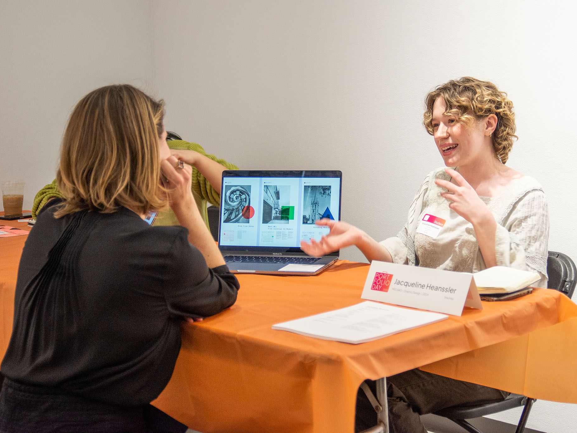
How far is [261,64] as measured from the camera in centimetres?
299

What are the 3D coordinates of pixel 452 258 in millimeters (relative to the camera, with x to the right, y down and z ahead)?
(520, 132, 1628)

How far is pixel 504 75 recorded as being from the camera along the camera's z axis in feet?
6.97

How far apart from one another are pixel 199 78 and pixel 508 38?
6.33 ft

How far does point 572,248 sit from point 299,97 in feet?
5.09

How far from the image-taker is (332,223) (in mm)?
1519

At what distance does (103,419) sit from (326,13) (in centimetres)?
232

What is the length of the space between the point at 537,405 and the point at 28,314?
81.2 inches

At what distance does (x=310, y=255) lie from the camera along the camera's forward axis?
1.68 meters

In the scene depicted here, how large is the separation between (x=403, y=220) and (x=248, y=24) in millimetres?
1494

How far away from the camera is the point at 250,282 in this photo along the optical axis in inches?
56.0

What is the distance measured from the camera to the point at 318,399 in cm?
86

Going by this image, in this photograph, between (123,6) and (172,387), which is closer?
(172,387)

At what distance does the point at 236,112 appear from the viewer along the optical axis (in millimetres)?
3149

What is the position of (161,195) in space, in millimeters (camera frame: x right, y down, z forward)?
(-306, -50, 1242)

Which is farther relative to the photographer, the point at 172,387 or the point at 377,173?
the point at 377,173

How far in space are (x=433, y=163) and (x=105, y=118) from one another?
1.71 metres

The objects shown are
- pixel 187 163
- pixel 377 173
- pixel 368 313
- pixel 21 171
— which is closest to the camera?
pixel 368 313

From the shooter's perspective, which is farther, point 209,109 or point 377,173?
point 209,109

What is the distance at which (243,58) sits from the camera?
10.1 ft

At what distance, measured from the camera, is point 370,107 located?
255 centimetres

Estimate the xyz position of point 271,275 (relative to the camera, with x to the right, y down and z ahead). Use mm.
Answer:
(-52, 176, 1528)

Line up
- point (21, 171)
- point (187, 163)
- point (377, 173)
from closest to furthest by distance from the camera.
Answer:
point (187, 163) → point (377, 173) → point (21, 171)
